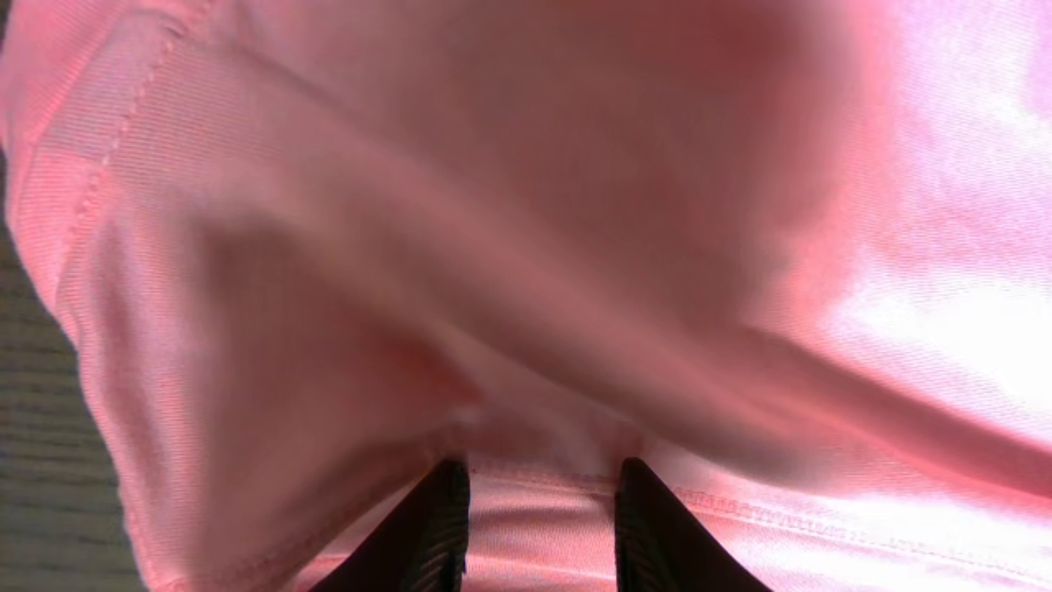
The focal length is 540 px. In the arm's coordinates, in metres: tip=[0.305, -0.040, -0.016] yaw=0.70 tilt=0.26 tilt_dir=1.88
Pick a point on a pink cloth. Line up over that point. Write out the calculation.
Pink cloth: pixel (556, 237)
Spot straight below the gripper: (525, 486)
Gap right in the picture ≈ 0.005 m
Gap up in the picture ≈ 0.044 m
Picture right, in the arm's axes = (cos(yaw), sin(yaw)) = (cos(0.70), sin(0.70)) = (0.765, 0.644)
Picture up, in the arm's axes = (-sin(yaw), cos(yaw)) = (-0.644, 0.765)
Move = gap right × picture right + gap up × picture up = 0.005 × (0.765, 0.644) + 0.044 × (-0.644, 0.765) = (-0.025, 0.037) m
Goal = tip + move = (0.305, -0.040) + (-0.025, 0.037) = (0.280, -0.003) m
Distance to move = √((-0.025)² + 0.037²) = 0.045 m
Lined up before the move (within 0.02 m)? 0.045 ≥ 0.02, so no
